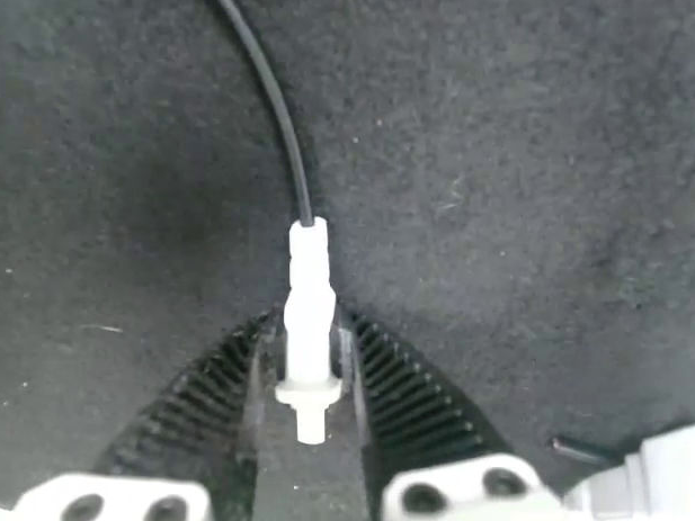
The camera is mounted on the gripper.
<question>What depth would a depth sensor at the camera report for pixel 60,275?</question>
<answer>126 millimetres</answer>
<question>What's the distance from my viewpoint to the black cloth at 528,160?</question>
<answer>105 millimetres</answer>
<question>how far away is pixel 87,208 from the camera in this shot</question>
<answer>116 millimetres</answer>
<question>Is pixel 157,332 farther from the camera than pixel 417,161, or is it the other way around?</question>
<answer>pixel 157,332</answer>
<question>Compute the depth of pixel 167,80 in camera coordinates.</question>
<answer>100 millimetres</answer>
